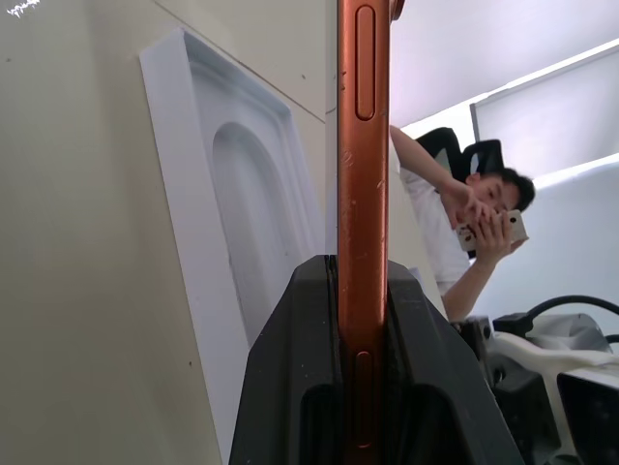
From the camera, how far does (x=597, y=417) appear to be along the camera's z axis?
0.151 m

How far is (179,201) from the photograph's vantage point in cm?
14.6

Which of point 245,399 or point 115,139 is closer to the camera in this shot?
point 245,399

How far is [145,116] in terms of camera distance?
14.9 centimetres

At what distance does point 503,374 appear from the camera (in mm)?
184

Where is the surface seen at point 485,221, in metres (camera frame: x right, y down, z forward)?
(0.436, -0.031, 0.944)

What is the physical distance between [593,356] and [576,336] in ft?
0.172

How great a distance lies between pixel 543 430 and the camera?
0.169 meters

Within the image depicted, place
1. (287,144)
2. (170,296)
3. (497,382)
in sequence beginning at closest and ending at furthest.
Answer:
1. (170,296)
2. (497,382)
3. (287,144)

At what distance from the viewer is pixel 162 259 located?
134mm

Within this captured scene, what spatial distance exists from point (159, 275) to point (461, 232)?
0.960 meters

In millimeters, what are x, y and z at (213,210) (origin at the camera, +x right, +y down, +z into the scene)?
(-37, -9, 145)

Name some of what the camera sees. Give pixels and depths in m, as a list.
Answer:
- person (456, 222): 1.006 m

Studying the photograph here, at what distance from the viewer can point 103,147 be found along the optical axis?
0.127 m

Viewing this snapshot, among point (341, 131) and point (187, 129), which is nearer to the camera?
point (341, 131)

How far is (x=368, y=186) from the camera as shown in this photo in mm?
69

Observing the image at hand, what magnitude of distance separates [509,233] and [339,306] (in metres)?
0.974

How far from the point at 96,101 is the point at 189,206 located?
48 millimetres
